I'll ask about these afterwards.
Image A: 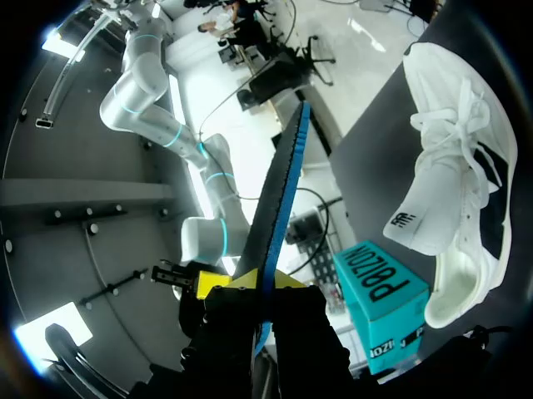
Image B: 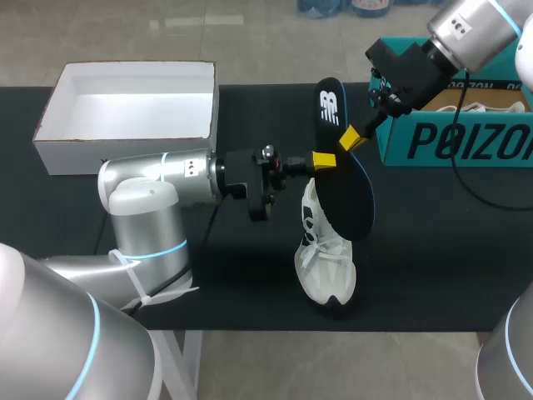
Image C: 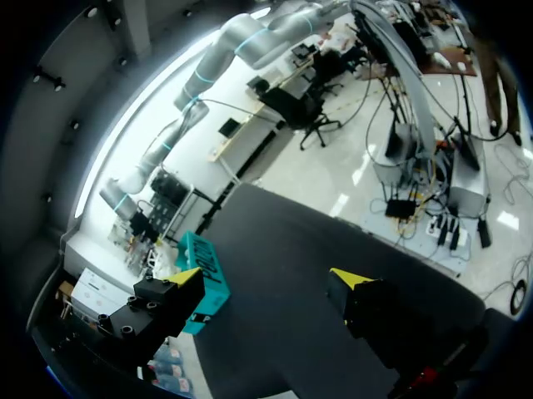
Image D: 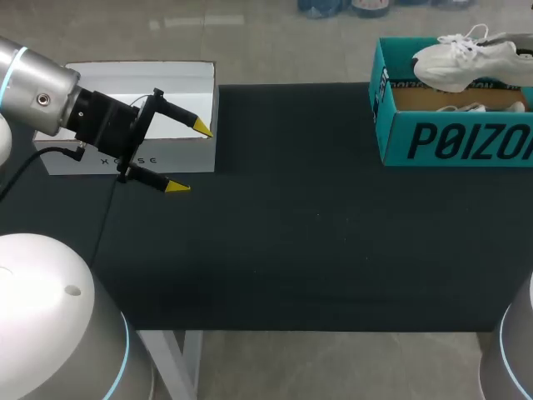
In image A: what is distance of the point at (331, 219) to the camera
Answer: 2.99 m.
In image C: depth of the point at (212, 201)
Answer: 3.15 m.
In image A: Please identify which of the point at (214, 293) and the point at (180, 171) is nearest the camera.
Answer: The point at (214, 293).
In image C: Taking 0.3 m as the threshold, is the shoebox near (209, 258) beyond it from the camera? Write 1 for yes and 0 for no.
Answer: 1
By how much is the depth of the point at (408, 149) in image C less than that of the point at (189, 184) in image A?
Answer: 2.23 m.
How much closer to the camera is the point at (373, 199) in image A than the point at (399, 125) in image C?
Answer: 0.44 m.
